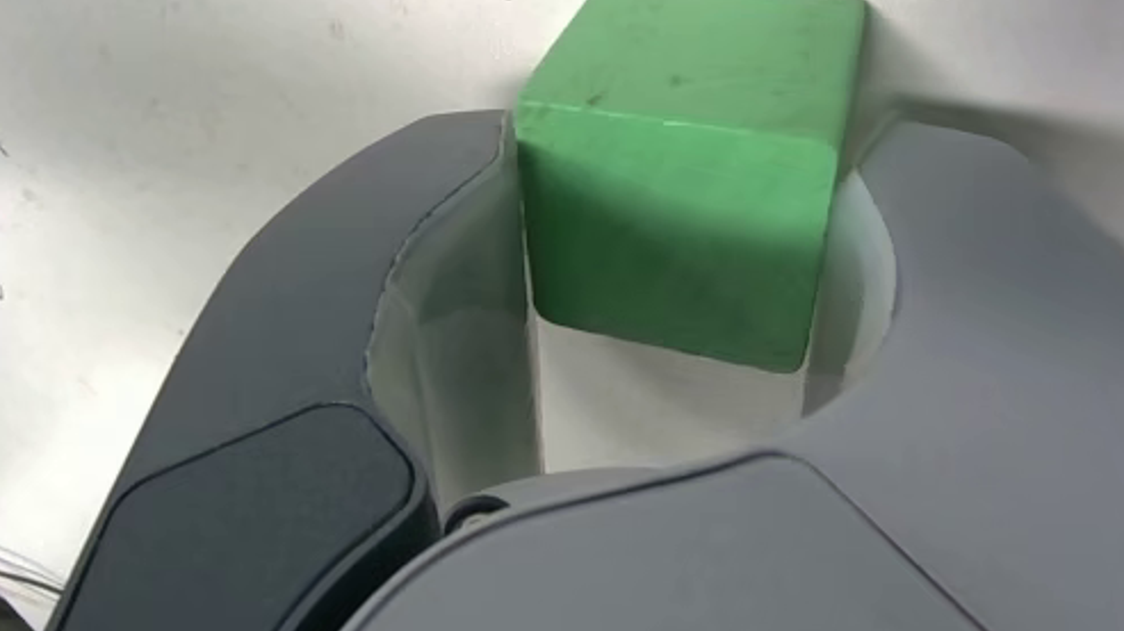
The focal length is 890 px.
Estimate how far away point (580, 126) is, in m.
0.108
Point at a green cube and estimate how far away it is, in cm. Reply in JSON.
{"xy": [682, 119], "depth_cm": 10.2}
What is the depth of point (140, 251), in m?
0.243
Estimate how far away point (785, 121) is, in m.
0.100
